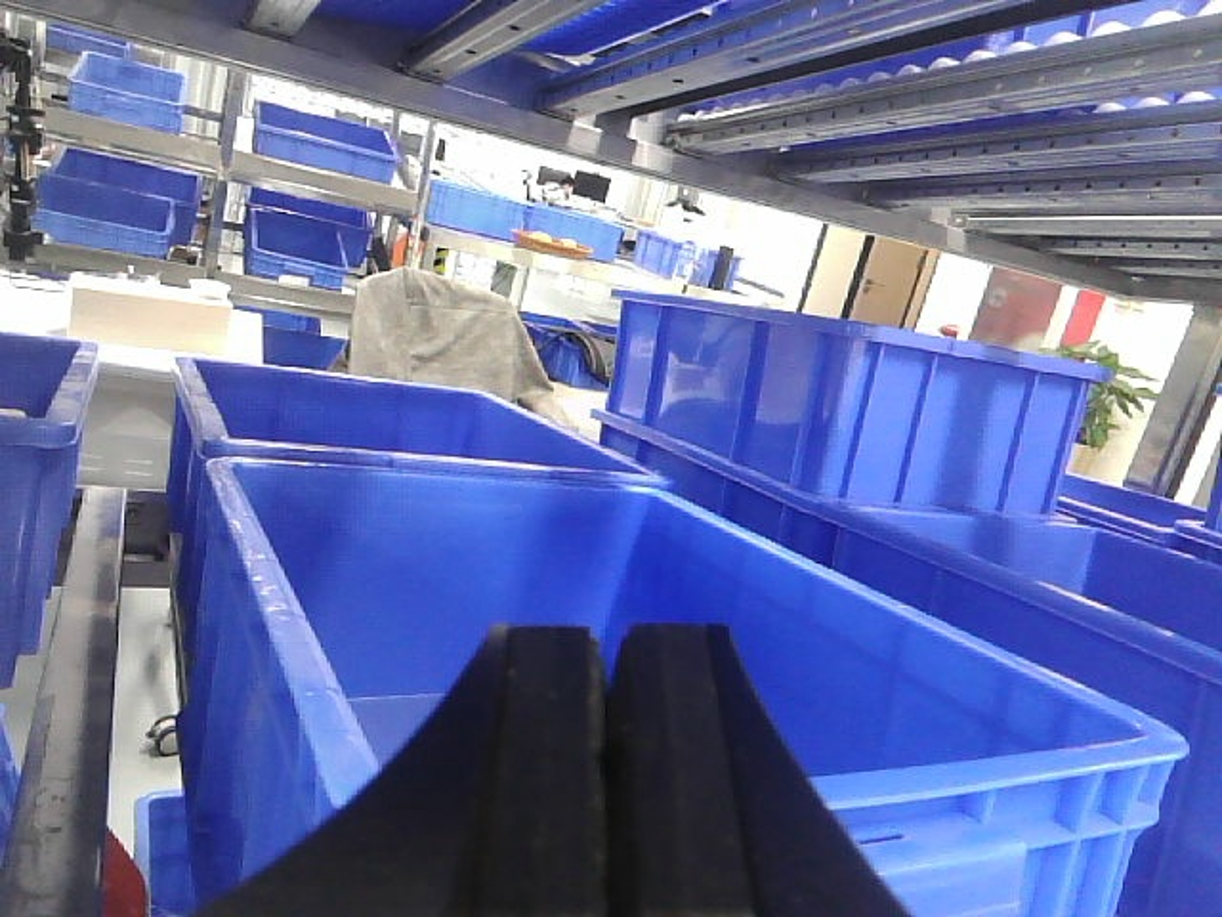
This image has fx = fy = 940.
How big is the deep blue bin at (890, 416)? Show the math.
Actual size ≈ 48.2 cm
Opposite edges: (616, 371), (1070, 447)
Apparent size = √((1070 - 616)² + (447 - 371)²) = 460 px
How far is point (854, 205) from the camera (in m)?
1.190
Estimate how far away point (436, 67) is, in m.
0.877
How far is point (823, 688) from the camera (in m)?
0.498
